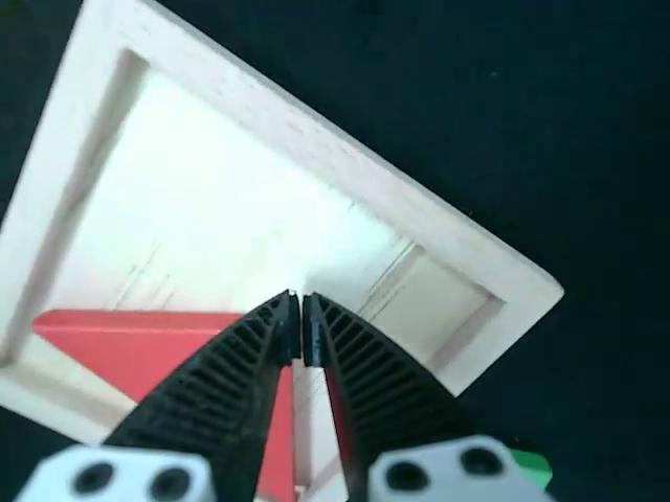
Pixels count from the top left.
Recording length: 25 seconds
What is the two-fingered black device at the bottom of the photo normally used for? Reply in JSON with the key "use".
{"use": "grasping and holding objects"}
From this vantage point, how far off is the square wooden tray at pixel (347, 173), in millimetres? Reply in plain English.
Its depth is about 120mm.
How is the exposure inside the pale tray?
Very bright, washed out
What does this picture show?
A black ribbed two-fingered gripper is held over a pale wooden tray with a flat coloured piece inside, all on a dark surface.
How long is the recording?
25 seconds
